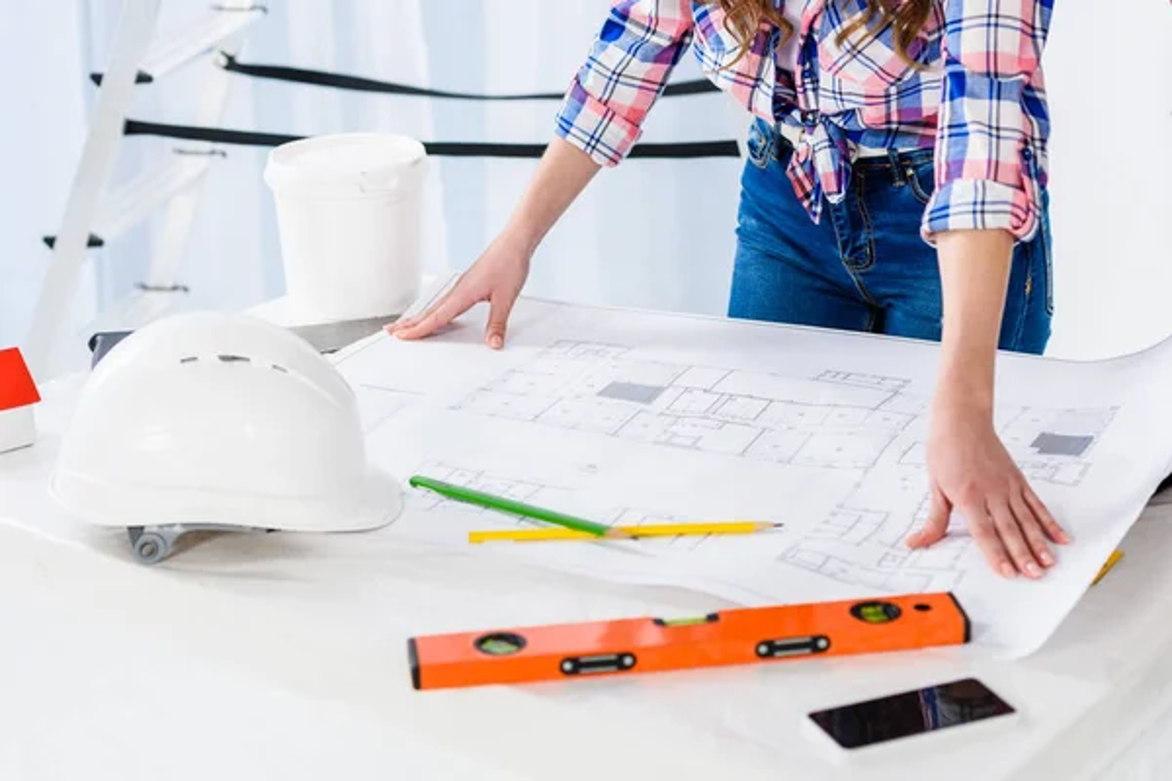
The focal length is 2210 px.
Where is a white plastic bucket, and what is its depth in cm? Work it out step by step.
Location: (348, 223)
Opposite edges: (348, 133), (350, 319)
Apparent size = √((350 − 348)² + (319 − 133)²) = 186 px
True size ≈ 17.5 cm
Distance from the camera = focal length × true size / apparent size = 2210 × 17.5 / 186 = 207.9 cm
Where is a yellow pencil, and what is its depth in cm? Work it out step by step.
Location: (629, 530)
Opposite edges: (469, 537), (778, 526)
Apparent size = √((778 − 469)² + (537 − 526)²) = 309 px
True size ≈ 22.0 cm
Distance from the camera = focal length × true size / apparent size = 2210 × 22.0 / 309 = 157.3 cm
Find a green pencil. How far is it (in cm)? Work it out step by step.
Location: (516, 508)
Opposite edges: (409, 481), (629, 535)
Apparent size = √((629 − 409)² + (535 − 481)²) = 227 px
True size ≈ 16.9 cm
Distance from the camera = focal length × true size / apparent size = 2210 × 16.9 / 227 = 164.5 cm
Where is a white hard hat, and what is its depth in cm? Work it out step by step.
Location: (219, 434)
Opposite edges: (75, 418), (399, 485)
Apparent size = √((399 − 75)² + (485 − 418)²) = 331 px
True size ≈ 23.0 cm
Distance from the camera = focal length × true size / apparent size = 2210 × 23.0 / 331 = 153.6 cm
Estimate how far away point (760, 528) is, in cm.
157.6
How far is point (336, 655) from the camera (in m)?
1.448
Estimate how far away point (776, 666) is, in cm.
142.0
